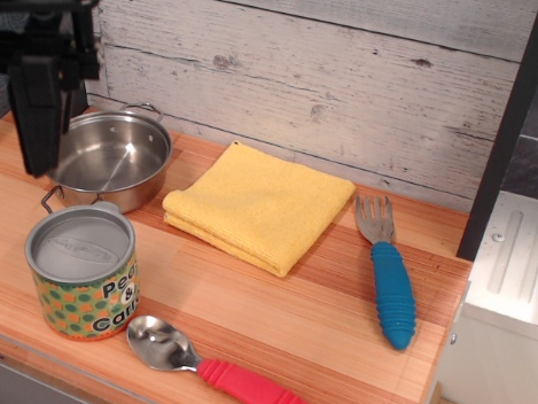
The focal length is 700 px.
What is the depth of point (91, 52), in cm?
21.4
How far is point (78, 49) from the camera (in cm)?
21.5
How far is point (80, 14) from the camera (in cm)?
20.7
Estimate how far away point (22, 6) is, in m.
0.200
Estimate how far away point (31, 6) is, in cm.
20.0
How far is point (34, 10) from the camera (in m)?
0.201
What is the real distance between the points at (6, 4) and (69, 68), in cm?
2.8
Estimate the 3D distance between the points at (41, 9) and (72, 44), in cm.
1.8
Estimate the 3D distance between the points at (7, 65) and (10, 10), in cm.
2.3
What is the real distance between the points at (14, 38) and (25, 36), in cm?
0.4
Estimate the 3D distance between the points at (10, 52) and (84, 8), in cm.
3.0
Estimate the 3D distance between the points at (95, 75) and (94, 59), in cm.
0.6
